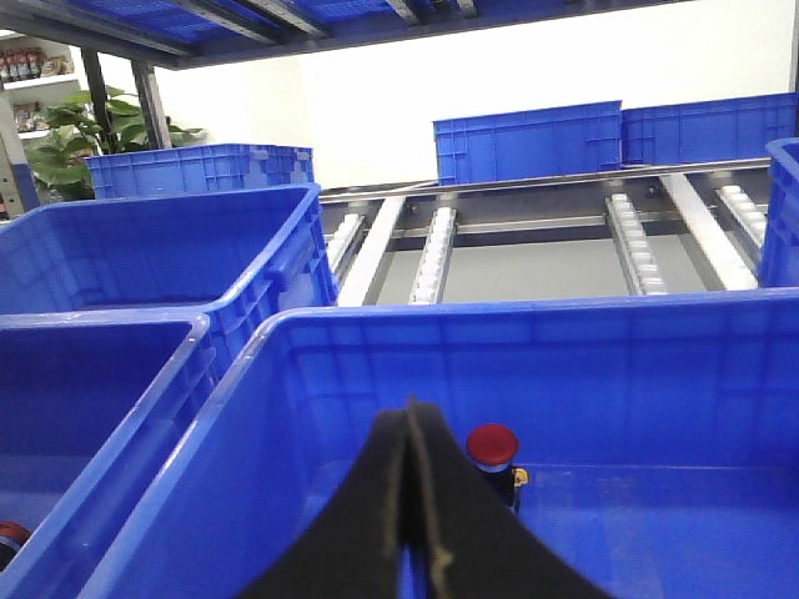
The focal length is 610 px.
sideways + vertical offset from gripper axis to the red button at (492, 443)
Right 6.8 centimeters, down 20.4 centimeters
